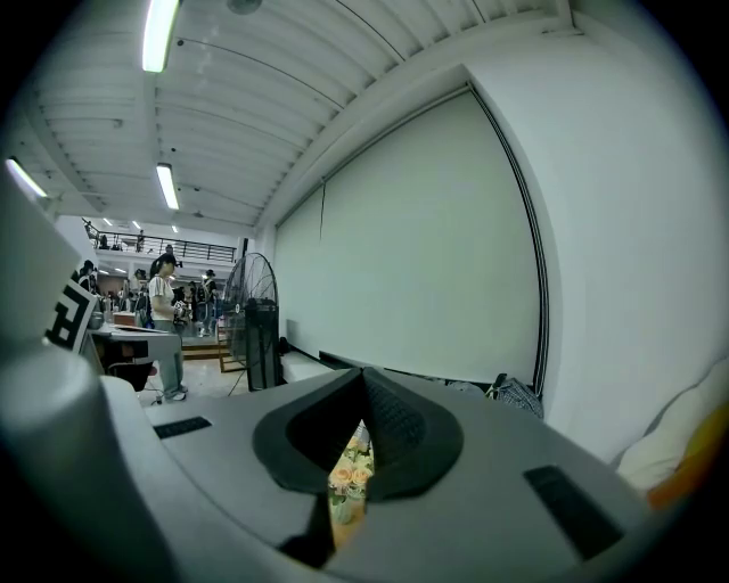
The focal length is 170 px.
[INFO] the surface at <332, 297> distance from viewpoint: 1588 millimetres
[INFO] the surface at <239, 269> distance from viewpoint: 1025 millimetres
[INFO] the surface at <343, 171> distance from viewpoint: 1598 millimetres
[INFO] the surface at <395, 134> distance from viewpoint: 1158 millimetres
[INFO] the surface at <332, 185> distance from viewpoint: 1726 millimetres
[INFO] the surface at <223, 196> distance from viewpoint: 2281 millimetres
